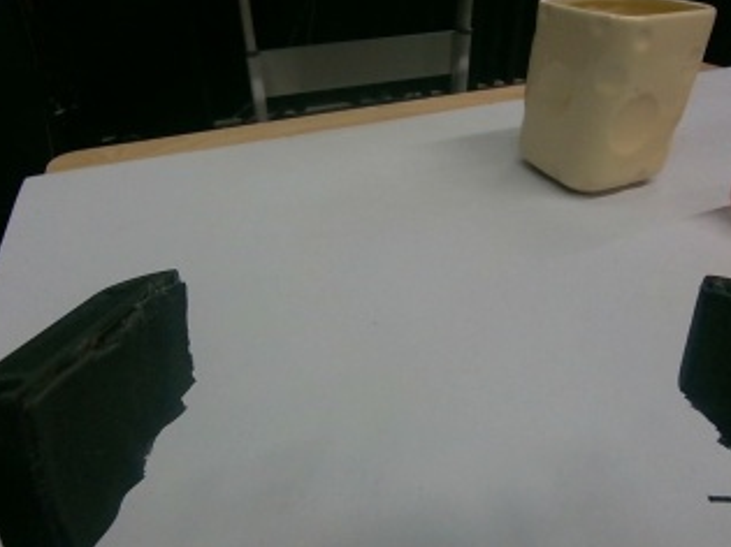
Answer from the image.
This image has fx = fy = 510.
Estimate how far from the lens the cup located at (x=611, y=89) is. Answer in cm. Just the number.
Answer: 28.7
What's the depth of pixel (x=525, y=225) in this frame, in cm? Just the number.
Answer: 30.7
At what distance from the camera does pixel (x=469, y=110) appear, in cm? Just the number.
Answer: 47.8
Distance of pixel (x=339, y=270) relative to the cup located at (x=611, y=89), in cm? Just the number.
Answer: 19.0
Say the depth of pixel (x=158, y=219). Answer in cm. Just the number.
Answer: 32.7
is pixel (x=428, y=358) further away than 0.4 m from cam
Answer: nope
